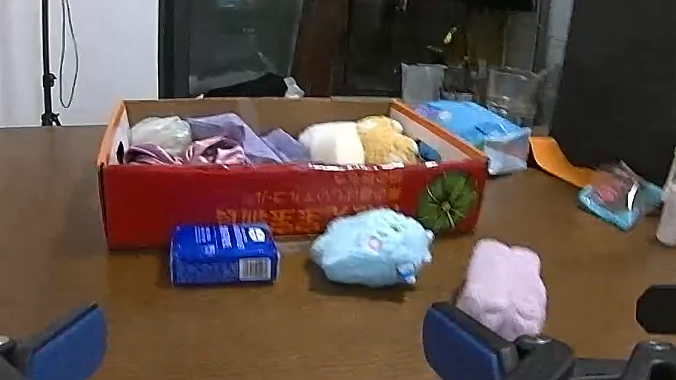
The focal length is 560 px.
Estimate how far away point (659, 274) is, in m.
0.394
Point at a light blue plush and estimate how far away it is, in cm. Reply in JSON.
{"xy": [374, 254], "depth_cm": 36.7}
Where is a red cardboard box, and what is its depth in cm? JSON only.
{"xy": [293, 202], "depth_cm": 42.0}
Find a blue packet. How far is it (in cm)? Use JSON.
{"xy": [226, 254], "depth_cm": 36.8}
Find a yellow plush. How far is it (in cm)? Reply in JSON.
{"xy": [385, 139], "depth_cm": 55.7}
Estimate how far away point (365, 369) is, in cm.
29.9
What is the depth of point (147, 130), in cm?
55.1
